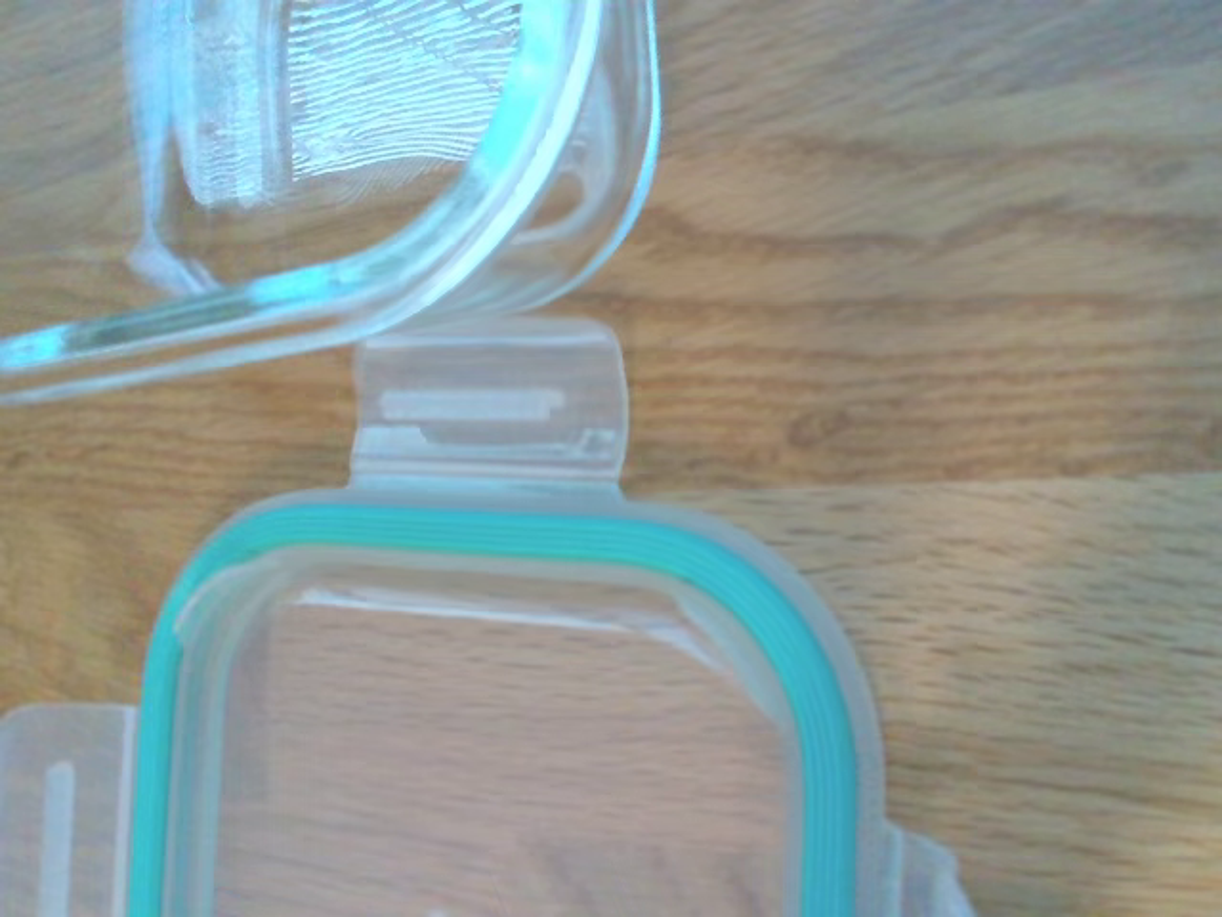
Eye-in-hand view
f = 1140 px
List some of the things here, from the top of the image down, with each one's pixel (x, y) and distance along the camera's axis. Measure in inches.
clear plastic container lid: [189, 186], 8.4 in
clear plastic container lid: [472, 675], 7.1 in

